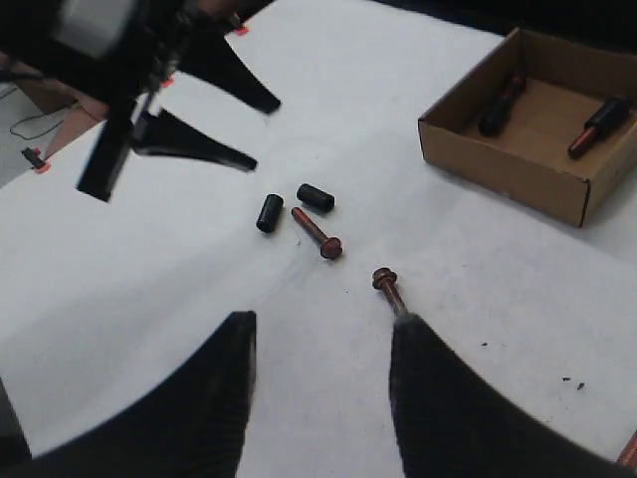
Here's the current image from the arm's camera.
Q: For point (x=221, y=84) and point (x=48, y=158), whose distance to the camera is larger?
A: Point (x=48, y=158).
Q: In terms of depth, which comes first from the camera: point (x=352, y=179) or point (x=573, y=267)?
A: Point (x=573, y=267).
Q: Ranking point (x=415, y=156) and point (x=326, y=64) by distance from the camera, which comes out farther?
A: Point (x=326, y=64).
Q: Point (x=303, y=207) — depth?
A: Roughly 18.2in.
Q: what is distance between point (x=303, y=207) and point (x=352, y=179)
A: Roughly 2.2in.
